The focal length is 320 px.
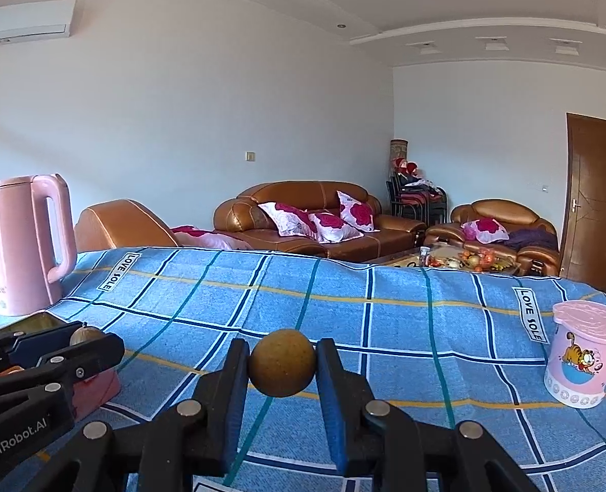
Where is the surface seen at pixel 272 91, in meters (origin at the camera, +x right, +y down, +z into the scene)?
(-0.278, -1.548, 2.864)

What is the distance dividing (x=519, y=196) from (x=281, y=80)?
3.093 metres

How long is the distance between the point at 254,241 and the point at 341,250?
0.698 meters

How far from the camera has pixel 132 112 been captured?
2.006m

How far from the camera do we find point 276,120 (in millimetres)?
2952

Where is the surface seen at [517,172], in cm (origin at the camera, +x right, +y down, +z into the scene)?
(268.7, -95.3, 317.1)

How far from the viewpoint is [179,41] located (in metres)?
2.117

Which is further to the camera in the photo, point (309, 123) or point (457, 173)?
point (457, 173)

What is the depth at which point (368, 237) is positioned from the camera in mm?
2800

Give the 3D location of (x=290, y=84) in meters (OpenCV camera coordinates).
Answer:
(-0.105, -1.703, 2.997)

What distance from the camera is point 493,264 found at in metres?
1.687

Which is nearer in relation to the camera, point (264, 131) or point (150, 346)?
point (150, 346)

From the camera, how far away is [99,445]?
5.1 cm

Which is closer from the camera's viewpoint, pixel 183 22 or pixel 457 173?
pixel 183 22

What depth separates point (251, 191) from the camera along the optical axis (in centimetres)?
276.3

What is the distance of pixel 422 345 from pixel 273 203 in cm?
232.1

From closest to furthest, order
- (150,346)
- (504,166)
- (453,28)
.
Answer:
(150,346), (453,28), (504,166)

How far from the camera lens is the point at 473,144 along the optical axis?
3544mm

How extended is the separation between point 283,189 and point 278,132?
62.8cm

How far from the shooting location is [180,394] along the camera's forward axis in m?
0.233

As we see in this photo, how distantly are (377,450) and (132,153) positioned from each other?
8.278ft

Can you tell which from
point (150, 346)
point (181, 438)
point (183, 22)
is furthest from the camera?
point (183, 22)

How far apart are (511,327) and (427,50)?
14.234 ft
